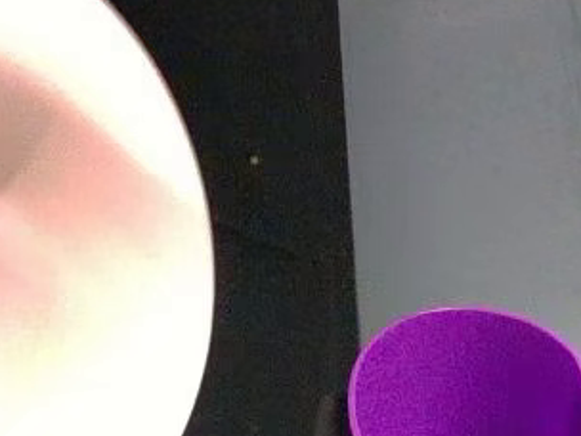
Operator: distance camera the point at (174, 56)
Robot: Around 14.8 inches.
Operator: How far is the pale bowl at pixel (192, 261) from me, looking through this camera?
Robot: Estimated at 8.8 inches.
Operator: nearer the camera? the point at (94, 69) or the point at (385, 35)
Robot: The point at (94, 69) is the nearer one.
Operator: The point at (90, 142) or the point at (299, 404): which one is nearer the camera?
Robot: The point at (90, 142), by the look of it.
Operator: How far does the point at (522, 291) lie from the point of view of this shot?
Robot: 29.4 inches or so.
Operator: What is the depth value of the point at (312, 111)?
Robot: It's 19.3 inches away.
